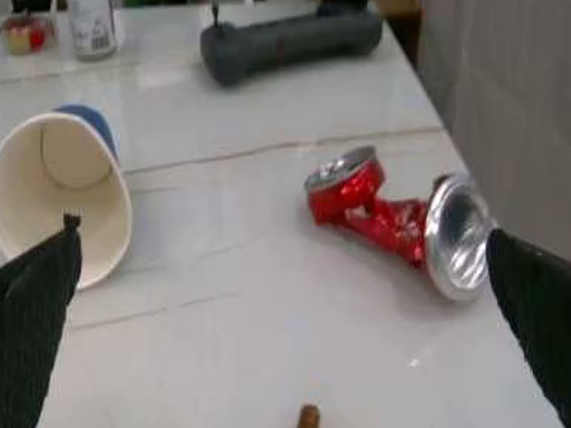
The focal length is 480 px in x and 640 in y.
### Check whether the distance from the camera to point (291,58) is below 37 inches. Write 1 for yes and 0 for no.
1

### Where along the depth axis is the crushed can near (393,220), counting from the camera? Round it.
13 inches

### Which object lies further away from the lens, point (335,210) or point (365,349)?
Point (335,210)

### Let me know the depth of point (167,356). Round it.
10 inches

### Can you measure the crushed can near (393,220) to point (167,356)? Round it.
6 inches

